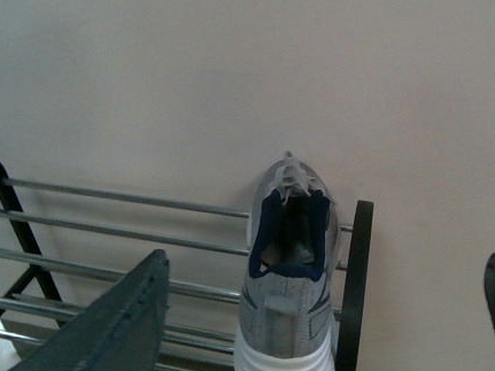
Q1. Left or right: where is the shoe @ [283, 352] relative to the jaws?
A1. My answer: left.

Q2. The shoe @ [283, 352]: still ahead of the fingertips after they advance 9 cm in the direction they face? Reply YES or NO.
A2. YES

Q3. up or down in the cam view to aim at the shoe @ [283, 352]
A3. Go down to aim at the shoe @ [283, 352].

